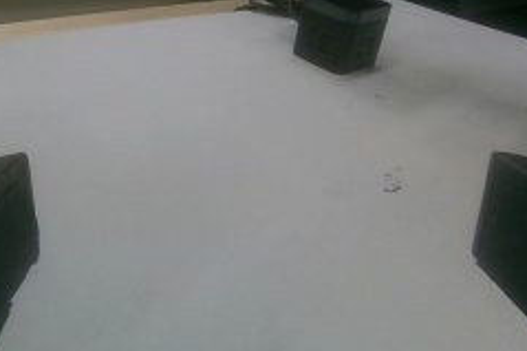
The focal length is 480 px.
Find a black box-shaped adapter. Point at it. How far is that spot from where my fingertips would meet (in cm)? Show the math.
Where the fingertips would meet: at (250, 168), depth: about 11.2 cm
Black box-shaped adapter: at (342, 25), depth: about 39.2 cm
Ahead = object depth - fingertip depth = 39.2 - 11.2 = 28.0 cm
Right of the fingertips: about 10.2 cm
Down from the fingertips: about -10.1 cm
Straight-line distance = sqrt(ahead^2 + right^2 + down^2) = sqrt(28.0^2 + 10.2^2 + (-10.1)^2) = 31.5 cm
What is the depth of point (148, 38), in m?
0.43
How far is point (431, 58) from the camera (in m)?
0.47
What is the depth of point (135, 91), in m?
0.34
